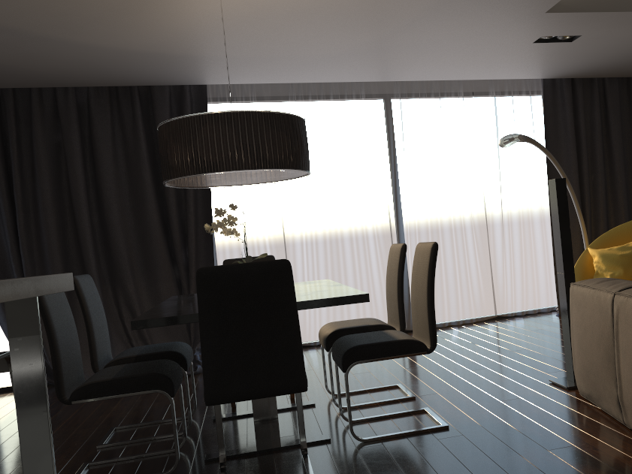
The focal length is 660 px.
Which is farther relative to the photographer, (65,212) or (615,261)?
(65,212)

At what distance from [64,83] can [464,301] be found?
14.0 ft

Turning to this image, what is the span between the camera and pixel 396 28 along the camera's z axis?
4.75 metres

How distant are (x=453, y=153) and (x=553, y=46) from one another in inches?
68.5

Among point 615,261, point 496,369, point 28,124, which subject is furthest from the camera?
point 28,124

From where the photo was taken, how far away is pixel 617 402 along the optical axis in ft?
9.59

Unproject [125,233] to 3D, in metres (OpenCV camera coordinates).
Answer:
(-1.65, -0.02, 6.14)

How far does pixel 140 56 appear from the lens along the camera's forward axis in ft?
16.7

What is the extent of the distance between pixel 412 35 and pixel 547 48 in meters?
1.38

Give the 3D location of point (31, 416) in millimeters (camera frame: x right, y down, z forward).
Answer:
(-636, 406, 1596)

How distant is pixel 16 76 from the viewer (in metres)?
5.41

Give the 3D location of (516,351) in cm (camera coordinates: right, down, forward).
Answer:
(160, 92, 513)

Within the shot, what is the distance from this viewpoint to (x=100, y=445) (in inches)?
152

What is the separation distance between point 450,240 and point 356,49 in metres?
2.50

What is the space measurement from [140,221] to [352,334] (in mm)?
3101

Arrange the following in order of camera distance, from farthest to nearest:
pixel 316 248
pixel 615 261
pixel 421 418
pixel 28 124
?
1. pixel 316 248
2. pixel 28 124
3. pixel 615 261
4. pixel 421 418

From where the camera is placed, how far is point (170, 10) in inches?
164

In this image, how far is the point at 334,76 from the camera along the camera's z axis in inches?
237

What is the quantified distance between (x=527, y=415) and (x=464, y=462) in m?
0.73

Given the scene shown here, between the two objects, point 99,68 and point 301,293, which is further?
point 99,68

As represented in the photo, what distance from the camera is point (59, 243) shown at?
19.5 ft

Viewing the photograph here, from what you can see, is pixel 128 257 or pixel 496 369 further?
pixel 128 257

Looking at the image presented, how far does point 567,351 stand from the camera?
3897mm
